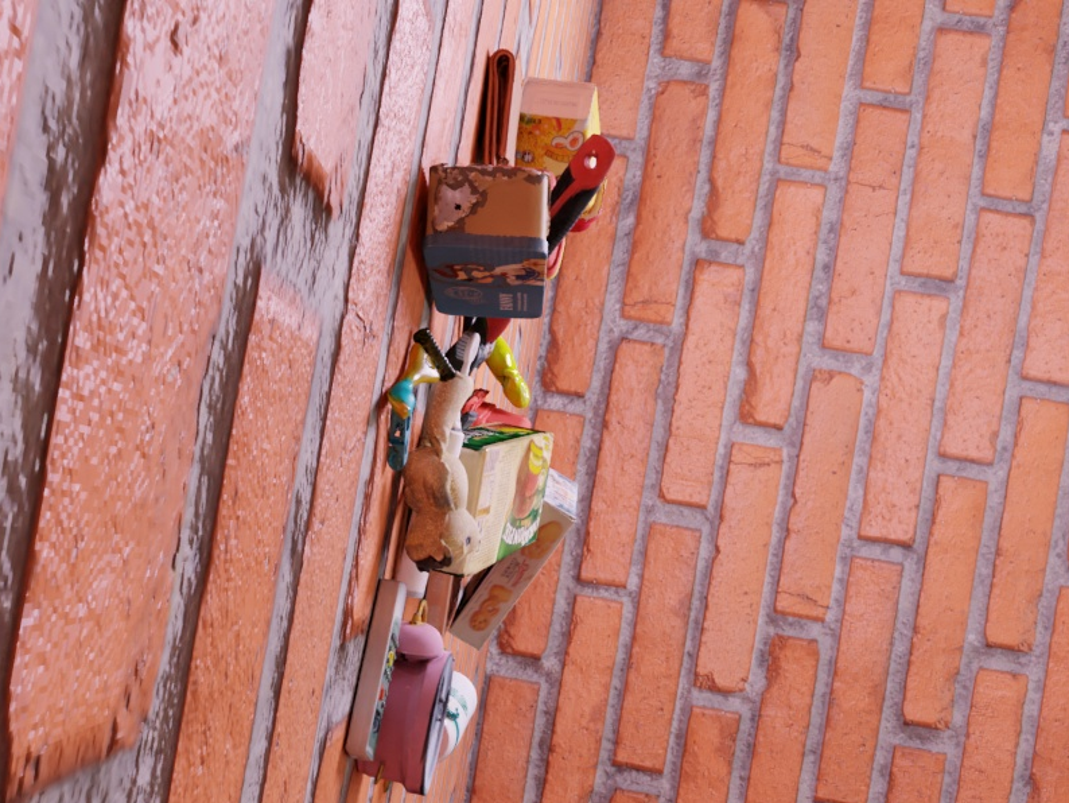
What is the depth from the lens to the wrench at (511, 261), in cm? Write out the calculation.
Edges: (605, 138), (507, 395)
Real size across the line of sight ~ 22.3 cm
Size in pixels = sqrt((605 - 507)**2 + (395 - 138)**2) = 275 px
Focal length ~ 1240 px
Distance = focal length * real size / size in pixels = 1240 * 22.3 / 275 = 100.6 cm
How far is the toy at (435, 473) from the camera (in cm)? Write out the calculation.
Edges: (439, 381), (443, 571)
Real size across the line of sight ~ 14.6 cm
Size in pixels = sqrt((443 - 439)**2 + (571 - 381)**2) = 190 px
Distance = focal length * real size / size in pixels = 1240 * 14.6 / 190 = 95.3 cm
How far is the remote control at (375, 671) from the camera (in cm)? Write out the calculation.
Edges: (395, 580), (356, 759)
Real size across the line of sight ~ 13.9 cm
Size in pixels = sqrt((395 - 356)**2 + (759 - 580)**2) = 183 px
Distance = focal length * real size / size in pixels = 1240 * 13.9 / 183 = 94.2 cm
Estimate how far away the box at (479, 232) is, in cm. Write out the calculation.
Edges: (486, 164), (486, 317)
Real size across the line of sight ~ 11.1 cm
Size in pixels = 317 - 164 = 153 px
Distance = focal length * real size / size in pixels = 1240 * 11.1 / 153 = 90.0 cm
